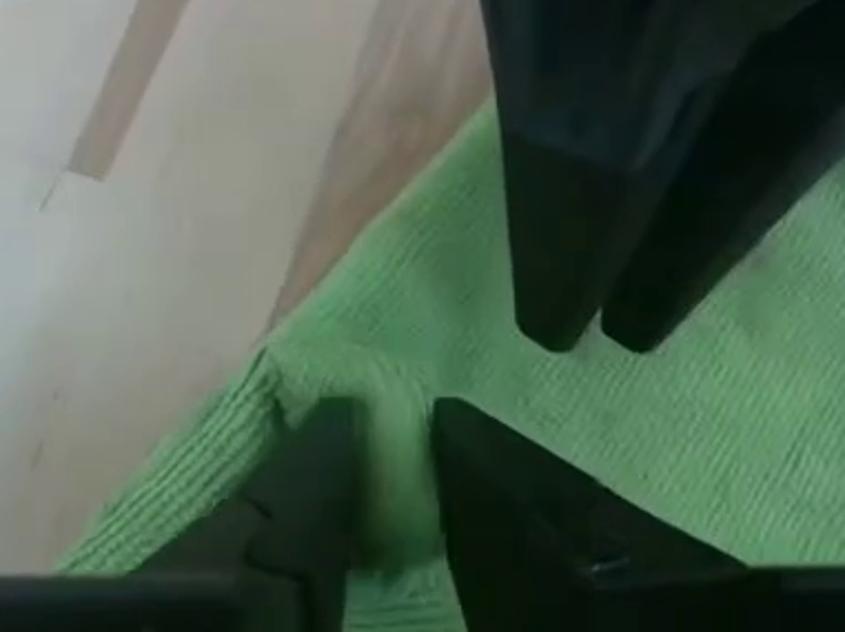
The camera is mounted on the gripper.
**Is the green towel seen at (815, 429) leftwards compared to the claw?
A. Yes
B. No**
B. No

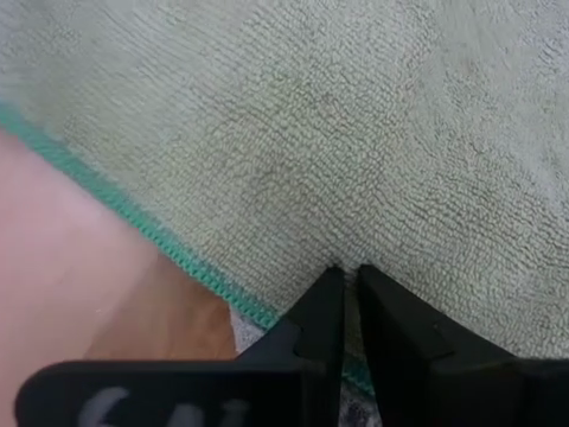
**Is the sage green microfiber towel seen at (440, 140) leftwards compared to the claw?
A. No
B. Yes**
A. No

